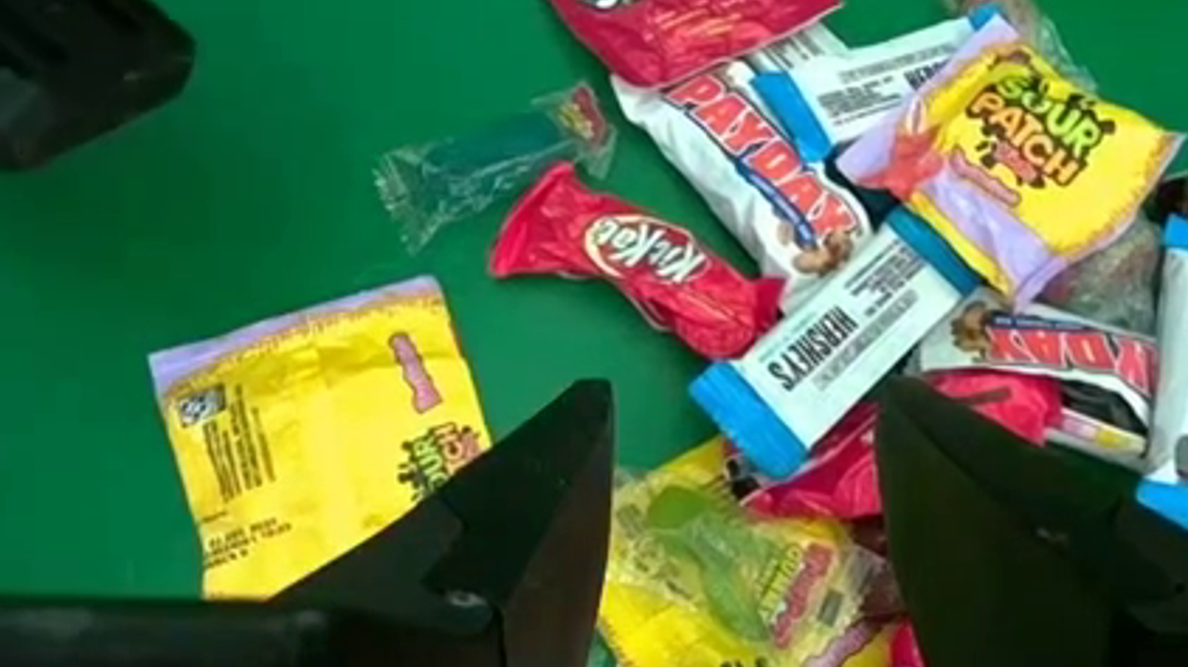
Which side of the yellow sweet bag seen at 1017,159 is the yellow packet seen at 322,409 on in the image, left or right?
Options: left | right
left

So in this shot, is the yellow sweet bag seen at 1017,159 right or left of the candy seen at 578,232?
Options: right | left
right

Does the width of the yellow sweet bag seen at 1017,159 exceed 15 cm?
Options: No | Yes
No

On the screen, to get to the yellow packet seen at 322,409, which vertical direction does the yellow sweet bag seen at 1017,159 need to take?
Options: up | down
down

In this photo, which way must the candy seen at 578,232 travel vertically to reach the yellow packet seen at 322,409: up or down?
Options: down | up
down

